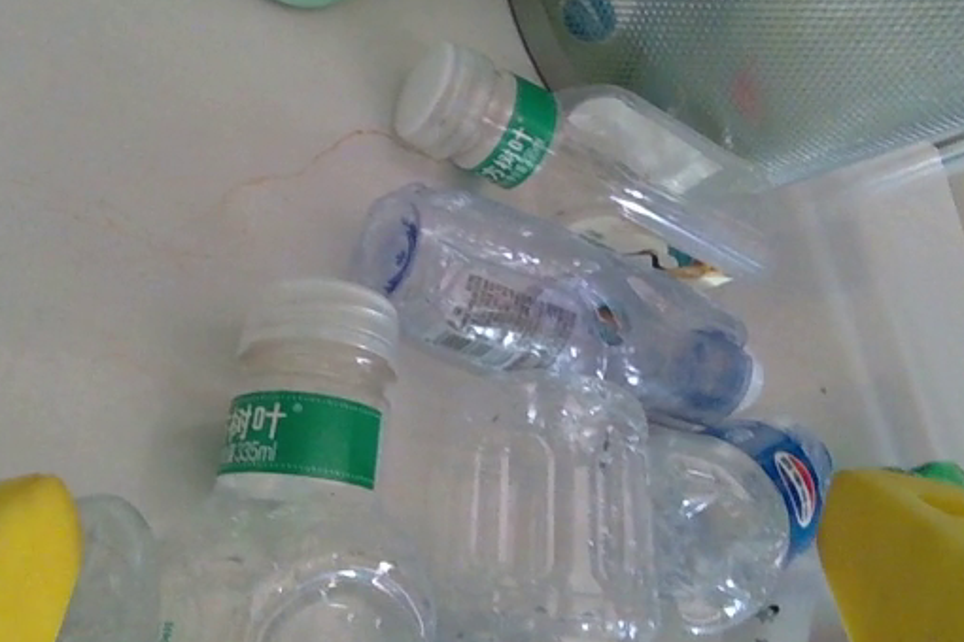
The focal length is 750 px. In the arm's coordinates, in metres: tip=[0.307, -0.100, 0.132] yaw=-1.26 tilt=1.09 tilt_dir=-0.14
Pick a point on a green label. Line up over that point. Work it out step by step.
Green label: pixel (284, 433)
Going straight down, the gripper lands at: (208, 549)
Gap right in the picture ≈ 0.015 m
Gap up in the picture ≈ 0.025 m
Picture right, in the arm's axes = (cos(yaw), sin(yaw)) = (cos(-1.26), sin(-1.26)) = (0.306, -0.952)
Picture up, in the arm's axes = (-sin(yaw), cos(yaw)) = (0.952, 0.306)
Move = gap right × picture right + gap up × picture up = 0.015 × (0.306, -0.952) + 0.025 × (0.952, 0.306) = (0.028, -0.007) m
New position = tip + move = (0.307, -0.100) + (0.028, -0.007) = (0.335, -0.107) m
Distance to move = √(0.028² + (-0.007)²) = 0.029 m
Lined up to begin with (within 0.02 m)? 0.029 ≥ 0.02, so no
